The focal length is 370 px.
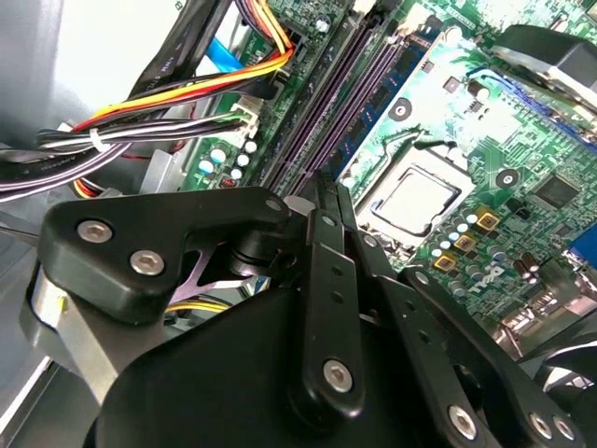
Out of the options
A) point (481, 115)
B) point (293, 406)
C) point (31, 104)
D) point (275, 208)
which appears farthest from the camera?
point (31, 104)

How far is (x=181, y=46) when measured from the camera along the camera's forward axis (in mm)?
122

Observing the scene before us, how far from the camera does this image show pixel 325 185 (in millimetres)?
158

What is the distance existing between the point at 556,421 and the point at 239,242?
0.088m

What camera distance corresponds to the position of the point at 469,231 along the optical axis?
0.221 m

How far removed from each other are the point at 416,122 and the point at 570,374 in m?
0.157

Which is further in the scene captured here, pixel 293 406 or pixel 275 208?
pixel 275 208

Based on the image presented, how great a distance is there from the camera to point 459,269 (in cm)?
24.2

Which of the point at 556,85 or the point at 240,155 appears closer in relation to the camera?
the point at 556,85

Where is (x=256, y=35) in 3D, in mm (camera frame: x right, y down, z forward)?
(-19, -85, 169)

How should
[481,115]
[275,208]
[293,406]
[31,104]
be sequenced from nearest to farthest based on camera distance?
1. [293,406]
2. [275,208]
3. [481,115]
4. [31,104]

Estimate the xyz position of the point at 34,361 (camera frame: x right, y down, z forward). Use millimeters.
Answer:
(-126, 67, 175)

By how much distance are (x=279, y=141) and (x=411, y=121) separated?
6.8 centimetres

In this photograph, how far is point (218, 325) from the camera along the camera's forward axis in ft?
0.236

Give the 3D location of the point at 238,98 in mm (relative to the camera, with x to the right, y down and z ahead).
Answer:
(-28, -58, 175)

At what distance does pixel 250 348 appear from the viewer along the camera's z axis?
0.070 meters

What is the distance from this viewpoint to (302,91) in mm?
175

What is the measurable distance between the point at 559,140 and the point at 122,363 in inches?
8.62

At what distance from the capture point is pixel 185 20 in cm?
11.4

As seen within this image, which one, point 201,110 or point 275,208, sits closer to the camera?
point 275,208

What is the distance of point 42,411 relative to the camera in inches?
8.00

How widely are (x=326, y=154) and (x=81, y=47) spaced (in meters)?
0.137

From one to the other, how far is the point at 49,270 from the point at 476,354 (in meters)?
0.101
